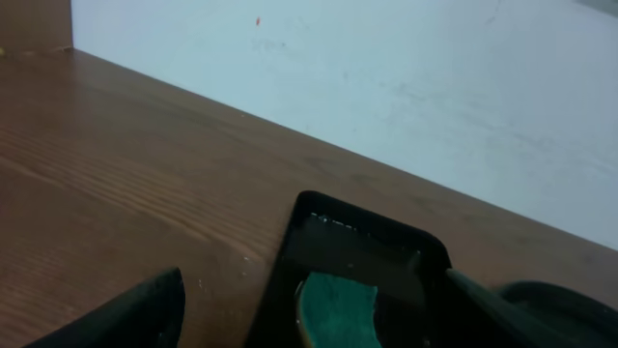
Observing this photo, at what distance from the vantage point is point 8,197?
284 mm

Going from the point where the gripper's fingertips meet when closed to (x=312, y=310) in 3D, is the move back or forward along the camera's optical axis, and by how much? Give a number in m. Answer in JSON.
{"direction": "forward", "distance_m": 0.159}

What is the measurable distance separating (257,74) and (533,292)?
1.768 feet

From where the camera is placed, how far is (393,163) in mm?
619

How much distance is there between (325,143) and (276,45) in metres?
0.199

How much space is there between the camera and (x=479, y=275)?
41.6 cm

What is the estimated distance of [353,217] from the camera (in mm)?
377

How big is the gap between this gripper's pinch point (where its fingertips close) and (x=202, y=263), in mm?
228

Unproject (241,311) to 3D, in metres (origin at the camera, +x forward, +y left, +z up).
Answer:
(0.266, 0.060, -0.117)

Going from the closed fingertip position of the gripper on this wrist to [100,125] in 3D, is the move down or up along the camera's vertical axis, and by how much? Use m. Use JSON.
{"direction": "up", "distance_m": 0.101}

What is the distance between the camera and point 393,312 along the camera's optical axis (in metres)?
0.309

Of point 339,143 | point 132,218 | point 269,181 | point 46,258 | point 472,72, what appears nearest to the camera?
point 46,258

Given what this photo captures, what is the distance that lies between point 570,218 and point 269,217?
613mm

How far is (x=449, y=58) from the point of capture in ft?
1.707

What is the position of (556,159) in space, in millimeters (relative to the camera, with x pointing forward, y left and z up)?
(568, -447, 26)

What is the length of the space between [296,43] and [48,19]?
17.10 inches

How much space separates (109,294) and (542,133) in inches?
26.24

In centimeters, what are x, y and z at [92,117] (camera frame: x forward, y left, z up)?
(43.3, 30.7, 7.9)

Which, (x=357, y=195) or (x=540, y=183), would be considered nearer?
(x=357, y=195)

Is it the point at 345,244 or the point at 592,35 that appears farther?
the point at 592,35

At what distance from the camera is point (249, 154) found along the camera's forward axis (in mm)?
489

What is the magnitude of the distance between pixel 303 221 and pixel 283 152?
18.6 cm

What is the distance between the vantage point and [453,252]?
17.32 inches

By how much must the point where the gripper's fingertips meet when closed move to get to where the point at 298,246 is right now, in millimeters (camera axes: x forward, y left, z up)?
(247, 14, -45)

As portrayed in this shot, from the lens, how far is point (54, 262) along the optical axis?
0.812ft

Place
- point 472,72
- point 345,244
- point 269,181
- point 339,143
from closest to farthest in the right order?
1. point 345,244
2. point 269,181
3. point 472,72
4. point 339,143

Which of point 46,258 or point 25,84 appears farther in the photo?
point 25,84
